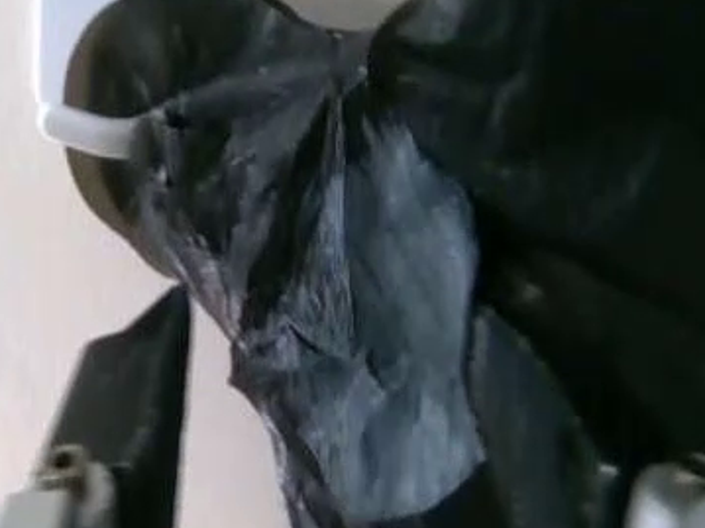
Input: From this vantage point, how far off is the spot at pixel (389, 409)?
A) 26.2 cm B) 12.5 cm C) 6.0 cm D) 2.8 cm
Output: B)
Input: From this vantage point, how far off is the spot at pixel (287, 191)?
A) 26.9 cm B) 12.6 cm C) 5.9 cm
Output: B)
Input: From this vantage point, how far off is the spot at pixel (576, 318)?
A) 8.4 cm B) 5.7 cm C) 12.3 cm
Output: C)
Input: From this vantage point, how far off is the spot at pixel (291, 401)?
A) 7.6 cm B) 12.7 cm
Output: B)
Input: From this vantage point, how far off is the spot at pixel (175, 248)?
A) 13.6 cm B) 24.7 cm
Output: A)
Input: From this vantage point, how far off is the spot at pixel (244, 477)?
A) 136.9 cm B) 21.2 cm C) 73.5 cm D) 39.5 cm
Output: B)
